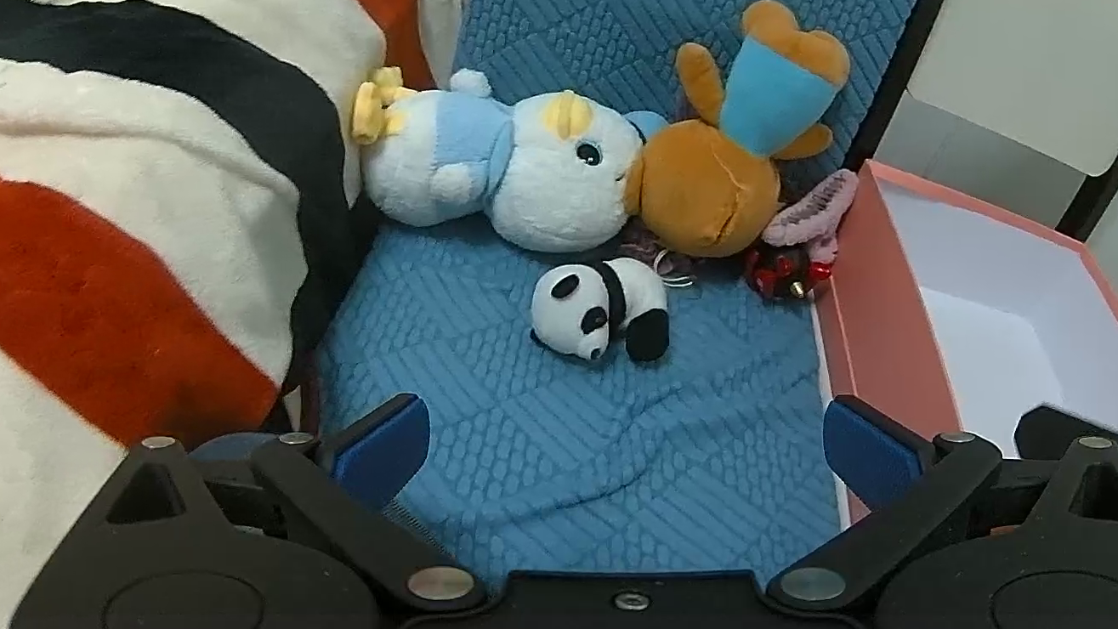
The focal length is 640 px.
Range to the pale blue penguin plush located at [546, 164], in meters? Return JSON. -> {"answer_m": 0.461}
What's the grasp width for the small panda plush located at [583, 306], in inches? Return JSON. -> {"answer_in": 2.5}
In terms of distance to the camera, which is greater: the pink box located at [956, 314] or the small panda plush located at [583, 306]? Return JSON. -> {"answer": "pink box"}
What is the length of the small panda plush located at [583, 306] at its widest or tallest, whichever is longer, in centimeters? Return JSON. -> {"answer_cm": 9.4}
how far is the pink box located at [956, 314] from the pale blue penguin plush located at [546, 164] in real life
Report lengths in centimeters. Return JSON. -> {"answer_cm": 43.0}
